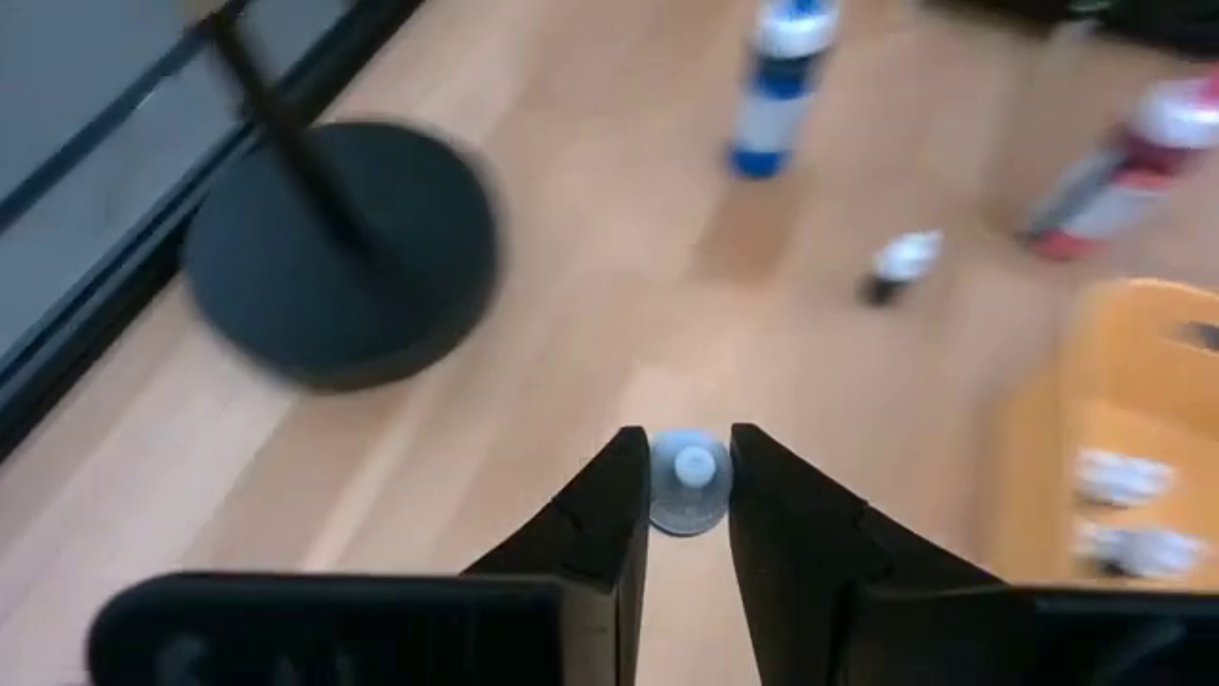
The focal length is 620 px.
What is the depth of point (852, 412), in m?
0.299
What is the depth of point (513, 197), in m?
0.347
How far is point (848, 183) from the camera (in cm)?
36.4
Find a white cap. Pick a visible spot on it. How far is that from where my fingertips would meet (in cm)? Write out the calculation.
Where the fingertips would meet: at (672, 456), depth ≈ 11.0 cm
White cap: at (793, 35), depth ≈ 28.0 cm
Ahead = object depth − fingertip depth = 28.0 − 11.0 = 17.0 cm
Right of the fingertips ≈ 7.1 cm
Down from the fingertips ≈ -16.2 cm
Straight-line distance = √(ahead² + right² + down²) = √(17.0² + 7.1² + (-16.2)²) = 24.5 cm
